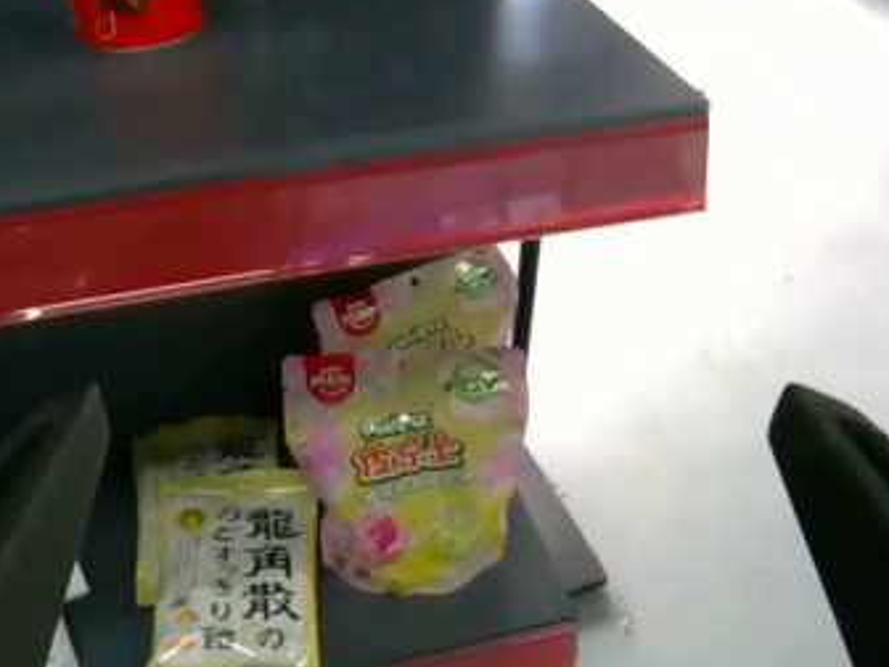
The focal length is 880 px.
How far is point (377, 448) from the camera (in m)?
0.63
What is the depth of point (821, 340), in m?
1.79
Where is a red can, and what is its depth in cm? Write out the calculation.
Location: (138, 11)
Edges: (72, 10), (202, 10)
Span in pixels = 202 - 72 = 130 px
Physical span ≈ 6.3 cm
Depth = focal length × physical span / span in pixels = 880 × 6.3 / 130 = 42.6 cm
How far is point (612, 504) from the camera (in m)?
1.51
